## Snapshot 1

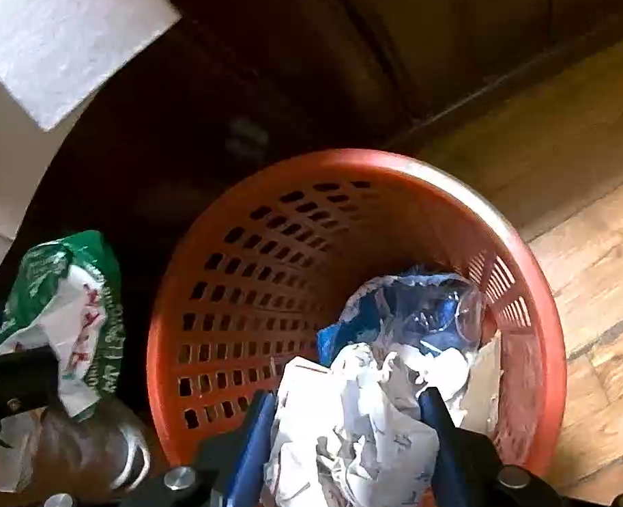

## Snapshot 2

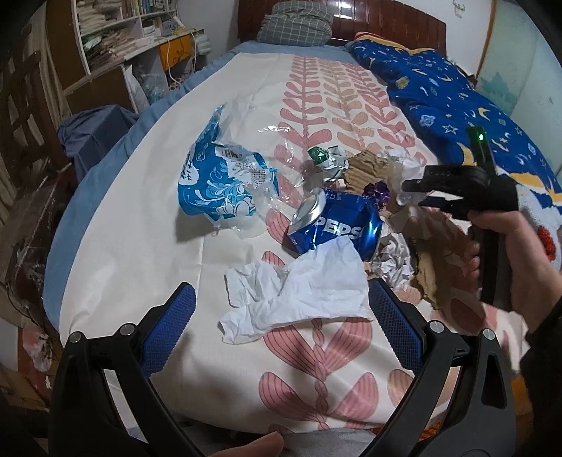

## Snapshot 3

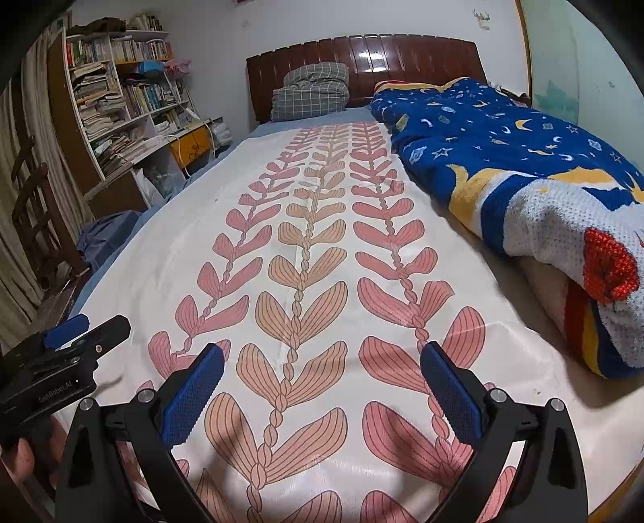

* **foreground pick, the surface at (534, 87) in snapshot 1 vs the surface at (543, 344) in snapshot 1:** the surface at (543, 344) in snapshot 1
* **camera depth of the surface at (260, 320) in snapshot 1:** 0.35 metres
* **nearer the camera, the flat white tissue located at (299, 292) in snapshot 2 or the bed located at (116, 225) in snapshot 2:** the flat white tissue
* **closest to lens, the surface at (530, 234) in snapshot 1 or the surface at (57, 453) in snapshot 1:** the surface at (57, 453) in snapshot 1
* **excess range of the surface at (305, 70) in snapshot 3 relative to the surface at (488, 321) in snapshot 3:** 1.07 metres
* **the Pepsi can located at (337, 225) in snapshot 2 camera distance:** 0.24 metres
